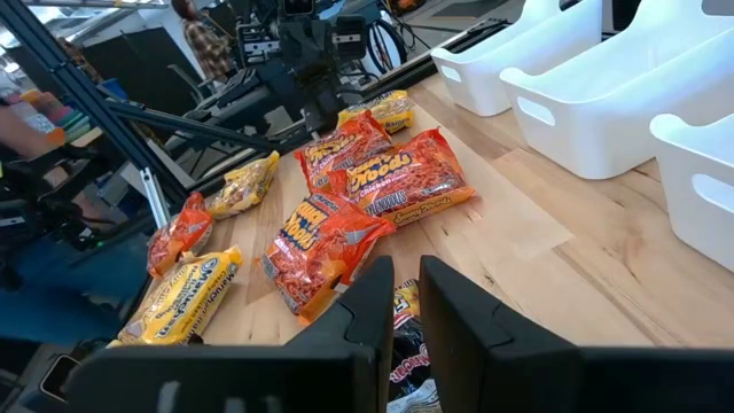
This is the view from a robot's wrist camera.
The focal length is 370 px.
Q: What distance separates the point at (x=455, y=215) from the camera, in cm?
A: Somewhere near 35.2 centimetres.
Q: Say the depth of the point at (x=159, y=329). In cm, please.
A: Maybe 35.9 centimetres.
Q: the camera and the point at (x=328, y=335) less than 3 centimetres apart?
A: no
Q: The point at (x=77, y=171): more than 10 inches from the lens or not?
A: yes
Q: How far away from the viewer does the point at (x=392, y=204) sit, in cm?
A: Its depth is about 35.4 centimetres.
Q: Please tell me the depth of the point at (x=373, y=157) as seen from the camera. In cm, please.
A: It's 43.5 centimetres away.
